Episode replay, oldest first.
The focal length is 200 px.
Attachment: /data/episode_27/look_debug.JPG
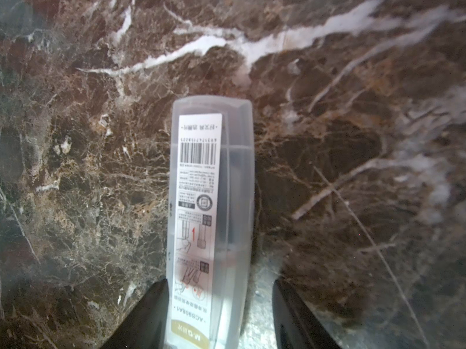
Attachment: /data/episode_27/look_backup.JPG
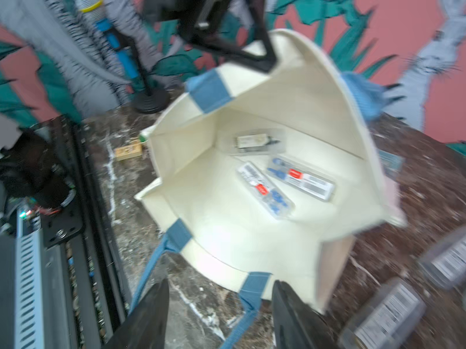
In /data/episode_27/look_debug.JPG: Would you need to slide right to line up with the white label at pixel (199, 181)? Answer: no
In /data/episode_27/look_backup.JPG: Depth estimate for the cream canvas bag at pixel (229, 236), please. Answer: 33.4 centimeters
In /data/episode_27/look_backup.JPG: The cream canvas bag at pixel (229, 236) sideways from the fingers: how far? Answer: 1.6 centimeters to the right
